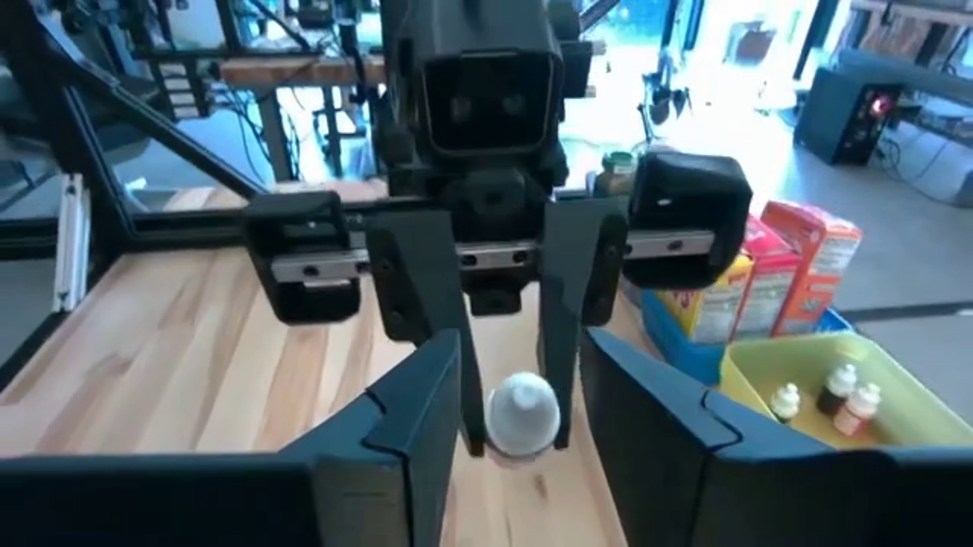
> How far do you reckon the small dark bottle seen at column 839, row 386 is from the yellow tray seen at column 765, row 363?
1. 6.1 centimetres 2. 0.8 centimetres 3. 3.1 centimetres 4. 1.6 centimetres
1
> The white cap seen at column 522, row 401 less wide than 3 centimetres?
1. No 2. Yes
2
